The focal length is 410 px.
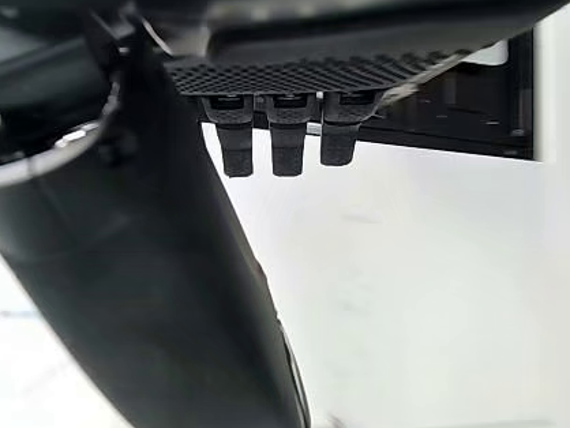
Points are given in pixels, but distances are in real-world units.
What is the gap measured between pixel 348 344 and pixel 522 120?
475 millimetres

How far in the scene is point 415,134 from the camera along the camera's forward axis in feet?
2.091

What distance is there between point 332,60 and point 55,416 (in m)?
0.611

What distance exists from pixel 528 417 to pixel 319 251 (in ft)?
1.444

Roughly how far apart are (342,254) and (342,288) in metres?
0.047

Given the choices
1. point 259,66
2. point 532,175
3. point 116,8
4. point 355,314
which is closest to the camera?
point 116,8

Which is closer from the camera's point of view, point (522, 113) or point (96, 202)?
point (96, 202)

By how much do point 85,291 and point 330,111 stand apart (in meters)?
0.094

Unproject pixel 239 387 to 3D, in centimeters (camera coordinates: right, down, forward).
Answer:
(-0.8, 2.9, 7.0)

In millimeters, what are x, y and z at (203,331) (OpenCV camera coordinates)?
(-13, 18, 63)

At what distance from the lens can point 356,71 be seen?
72 mm

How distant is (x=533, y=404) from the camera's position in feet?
2.226

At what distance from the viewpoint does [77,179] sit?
0.047 metres

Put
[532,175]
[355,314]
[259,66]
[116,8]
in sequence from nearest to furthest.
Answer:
[116,8] < [259,66] < [355,314] < [532,175]

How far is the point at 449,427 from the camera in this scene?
622mm

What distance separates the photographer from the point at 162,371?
63 mm

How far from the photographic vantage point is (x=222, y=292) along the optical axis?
2.50 inches

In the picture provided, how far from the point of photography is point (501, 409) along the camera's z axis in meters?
0.656

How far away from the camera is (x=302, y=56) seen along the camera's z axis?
0.064 m

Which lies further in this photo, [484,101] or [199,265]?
[484,101]

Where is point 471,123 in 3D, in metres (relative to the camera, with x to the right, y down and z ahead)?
(0.295, -0.144, 0.675)

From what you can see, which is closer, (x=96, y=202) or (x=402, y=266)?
(x=96, y=202)

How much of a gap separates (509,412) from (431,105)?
0.488 meters
